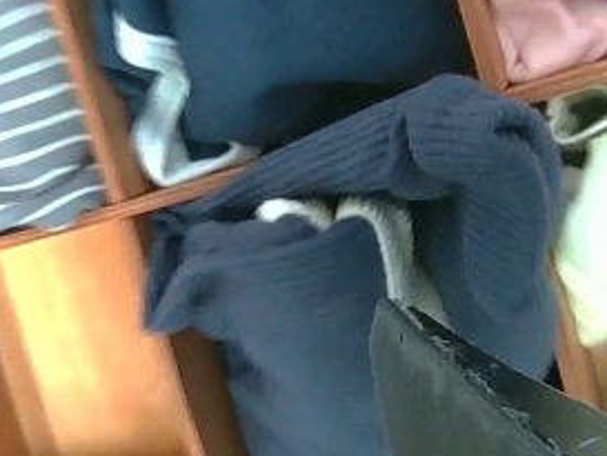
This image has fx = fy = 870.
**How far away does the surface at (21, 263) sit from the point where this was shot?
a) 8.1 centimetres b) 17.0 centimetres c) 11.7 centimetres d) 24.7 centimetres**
d

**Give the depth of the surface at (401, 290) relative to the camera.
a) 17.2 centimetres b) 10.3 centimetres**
a

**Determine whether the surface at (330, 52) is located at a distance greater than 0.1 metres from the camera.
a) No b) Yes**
b

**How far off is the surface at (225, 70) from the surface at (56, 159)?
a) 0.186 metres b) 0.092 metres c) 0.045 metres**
c

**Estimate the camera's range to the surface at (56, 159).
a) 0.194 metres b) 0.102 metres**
a

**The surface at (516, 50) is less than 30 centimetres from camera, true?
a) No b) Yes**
b

